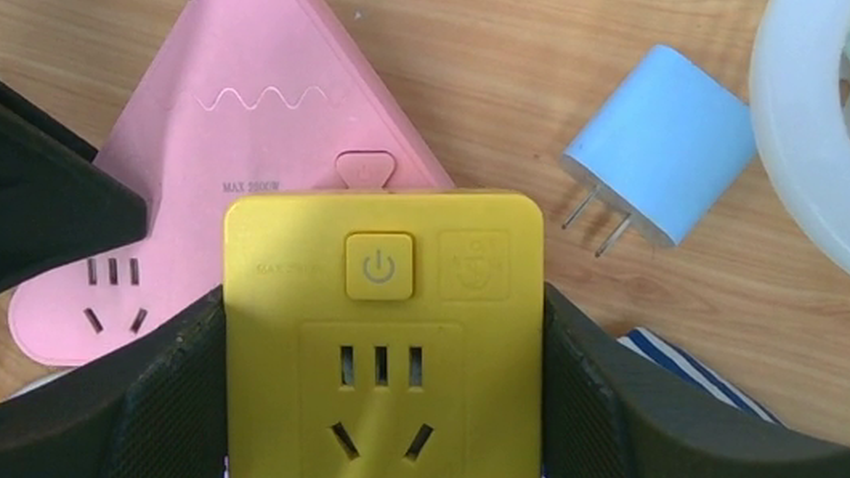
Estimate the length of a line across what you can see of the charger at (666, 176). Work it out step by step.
Actual span ≈ 3.7 cm
Endpoints: (595, 115), (706, 210)
Apparent span = sqrt((706 - 595)^2 + (210 - 115)^2) = 146 px
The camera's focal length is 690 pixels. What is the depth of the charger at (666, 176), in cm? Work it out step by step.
Depth = focal length * actual span / apparent span = 690 * 3.7 / 146 = 17.5 cm
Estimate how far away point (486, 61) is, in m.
0.210
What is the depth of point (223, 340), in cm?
12.7
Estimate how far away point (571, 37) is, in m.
0.208
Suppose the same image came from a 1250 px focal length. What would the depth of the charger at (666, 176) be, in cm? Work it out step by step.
Depth = focal length * actual span / apparent span = 1250 * 3.7 / 146 = 31.7 cm
